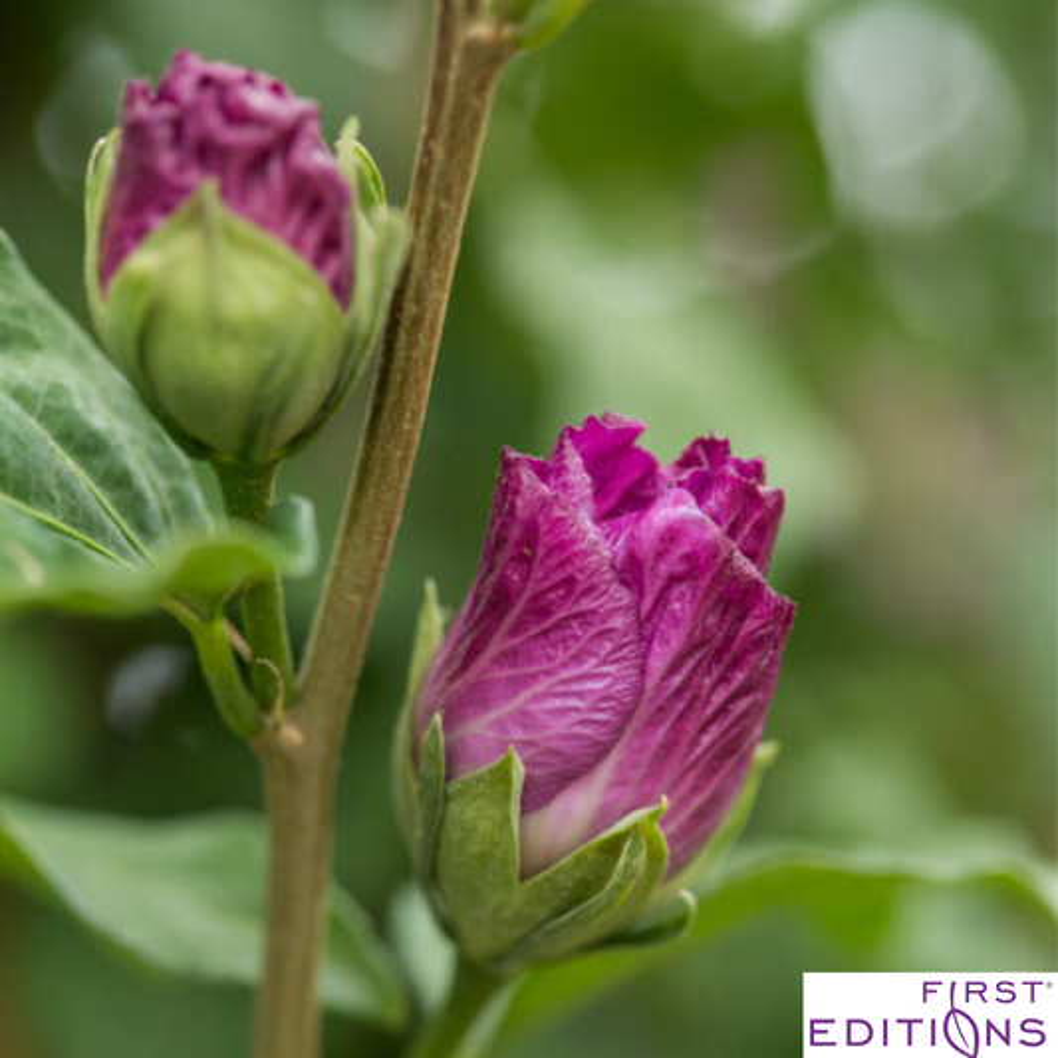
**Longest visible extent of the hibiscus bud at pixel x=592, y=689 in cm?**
about 4.2 cm

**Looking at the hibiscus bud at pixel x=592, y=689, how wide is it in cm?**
about 2.6 cm

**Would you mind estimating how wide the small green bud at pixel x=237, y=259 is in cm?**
about 2.1 cm

